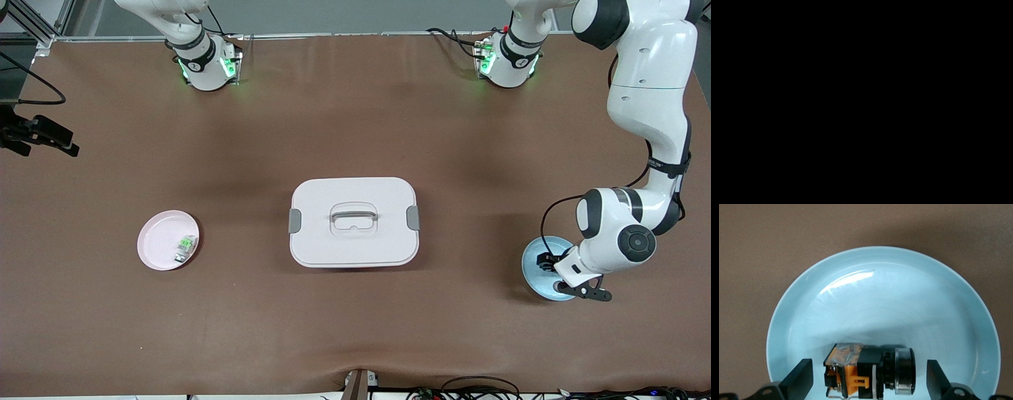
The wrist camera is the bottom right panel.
(1) Quick one: lateral offset from the jaws to the blue plate @ [820, 304] (mm)? Reply in plain English.
Solution: To line the gripper up with the blue plate @ [820, 304], it needs to move 41 mm to the left.
(2) Estimate depth: the blue plate @ [820, 304]. I need it in mm. Reply in plain English.
Solution: The blue plate @ [820, 304] has a depth from the camera of 161 mm.
(3) Is 10 mm more than the distance from the fingertips to the orange switch @ [865, 372]? Return a boolean.
Solution: false
